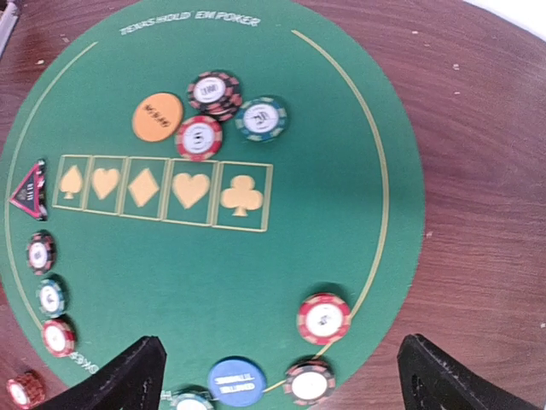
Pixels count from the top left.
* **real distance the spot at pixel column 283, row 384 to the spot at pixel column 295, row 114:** 23.4 centimeters
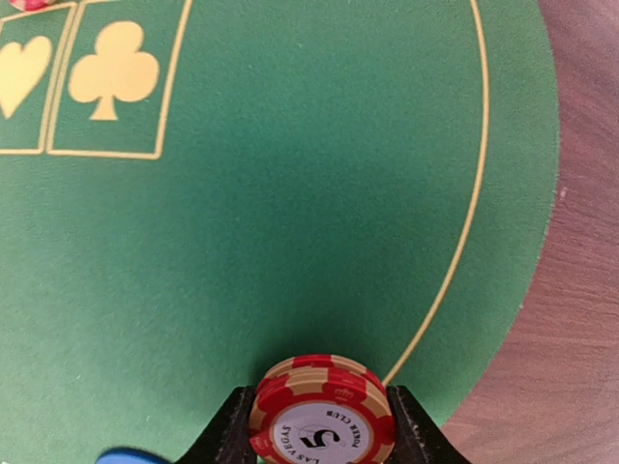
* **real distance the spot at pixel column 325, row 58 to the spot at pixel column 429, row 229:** 6.0 centimeters
